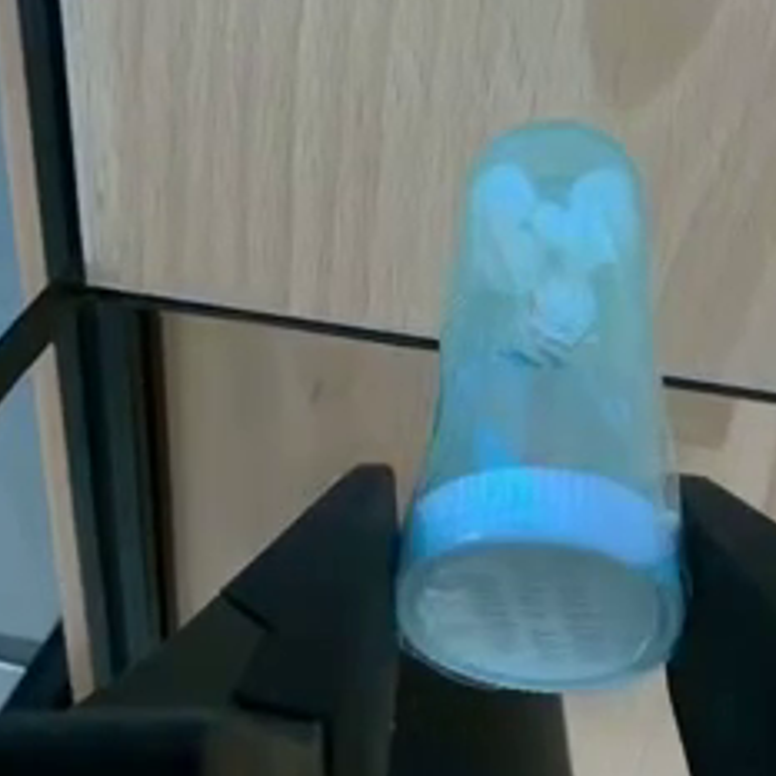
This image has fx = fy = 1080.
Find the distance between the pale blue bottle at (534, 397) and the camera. approx. 91 millimetres
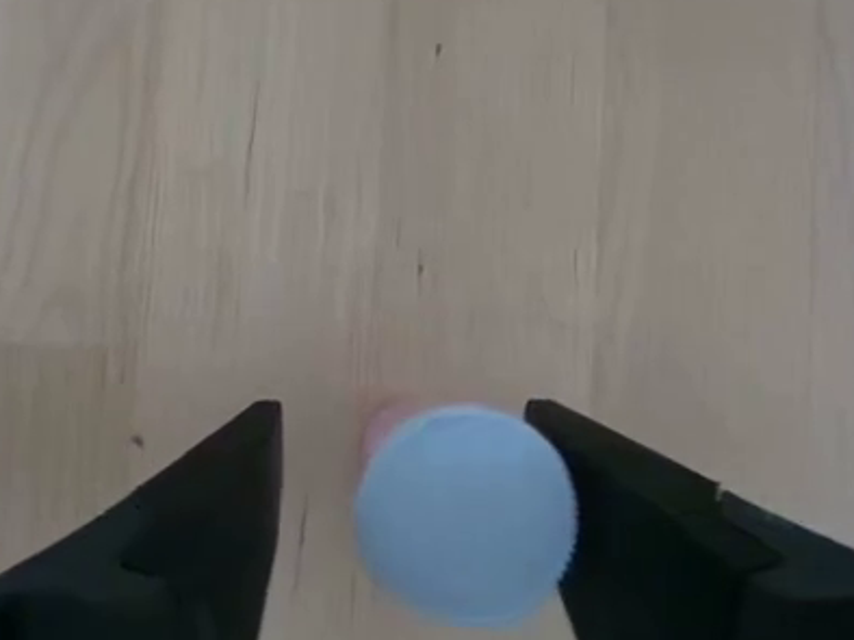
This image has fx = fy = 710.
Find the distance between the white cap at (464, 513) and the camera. approx. 84 millimetres
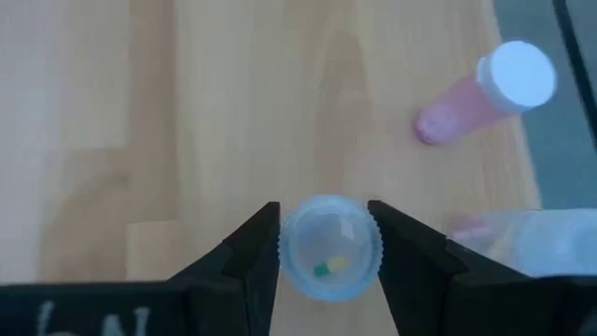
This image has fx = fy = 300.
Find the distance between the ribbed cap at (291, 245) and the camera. approx. 89 millimetres
